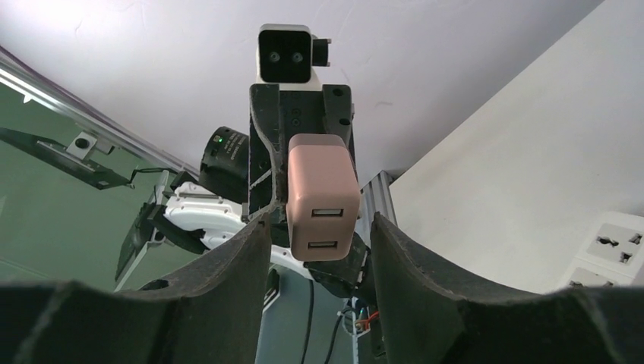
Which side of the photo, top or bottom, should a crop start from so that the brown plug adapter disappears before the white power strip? top
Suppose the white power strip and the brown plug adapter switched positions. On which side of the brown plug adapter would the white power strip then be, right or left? left
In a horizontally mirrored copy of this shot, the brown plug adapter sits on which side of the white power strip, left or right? right
